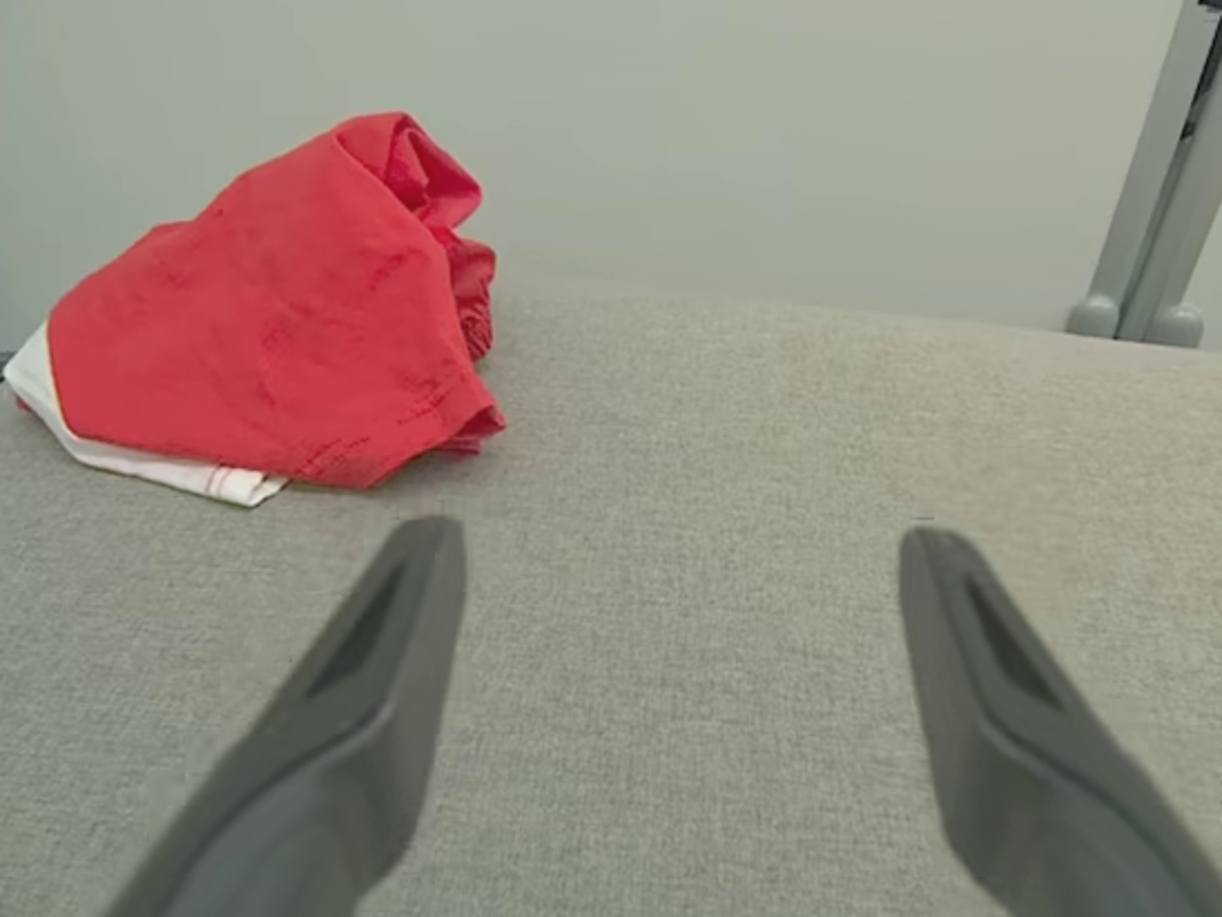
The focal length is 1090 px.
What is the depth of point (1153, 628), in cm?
34.2
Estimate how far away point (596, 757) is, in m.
0.288
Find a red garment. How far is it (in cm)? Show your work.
Pixel: (266, 344)
Edges: (64, 402), (491, 259)
Apparent size = sqrt((491 - 64)^2 + (402 - 259)^2) = 450 px
Physical size ≈ 16.4 cm
Depth = focal length * physical size / apparent size = 1090 * 16.4 / 450 = 39.7 cm
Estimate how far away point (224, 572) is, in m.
0.338
